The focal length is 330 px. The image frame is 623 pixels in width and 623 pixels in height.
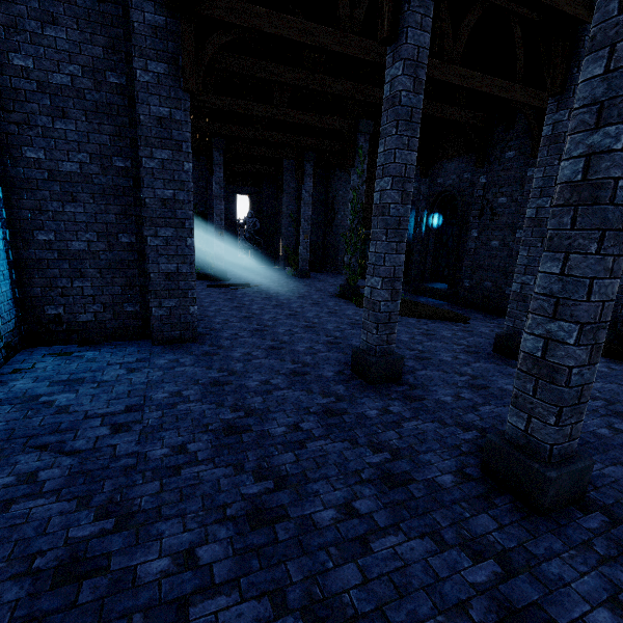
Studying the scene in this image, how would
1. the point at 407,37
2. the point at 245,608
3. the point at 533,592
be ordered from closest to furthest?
the point at 245,608 → the point at 533,592 → the point at 407,37

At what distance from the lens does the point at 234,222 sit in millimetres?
25296

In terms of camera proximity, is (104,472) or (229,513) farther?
(104,472)

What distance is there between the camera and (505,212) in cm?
1189

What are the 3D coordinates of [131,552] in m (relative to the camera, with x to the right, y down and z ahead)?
(-1.49, 2.00, 2.70)

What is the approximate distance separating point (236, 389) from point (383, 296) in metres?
3.00

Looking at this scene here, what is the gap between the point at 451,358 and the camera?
764cm

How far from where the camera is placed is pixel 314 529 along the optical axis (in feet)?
9.94

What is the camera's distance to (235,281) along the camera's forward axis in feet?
57.5

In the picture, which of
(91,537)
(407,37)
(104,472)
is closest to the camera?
(91,537)

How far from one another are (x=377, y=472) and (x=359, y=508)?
590mm

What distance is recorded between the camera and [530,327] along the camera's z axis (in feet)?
11.1

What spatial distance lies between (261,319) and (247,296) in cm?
377

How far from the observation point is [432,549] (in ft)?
9.52

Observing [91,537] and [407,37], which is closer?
[91,537]

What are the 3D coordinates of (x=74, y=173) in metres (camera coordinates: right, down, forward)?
(-4.80, -2.78, 6.63)

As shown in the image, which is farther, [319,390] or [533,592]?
[319,390]

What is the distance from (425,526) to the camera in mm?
3128

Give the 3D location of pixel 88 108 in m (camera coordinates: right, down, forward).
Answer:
(-4.40, -4.00, 6.49)

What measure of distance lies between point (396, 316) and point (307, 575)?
13.9 ft

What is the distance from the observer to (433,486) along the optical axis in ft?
12.0

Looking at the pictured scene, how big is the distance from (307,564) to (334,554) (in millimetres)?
246

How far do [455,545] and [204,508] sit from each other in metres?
2.33
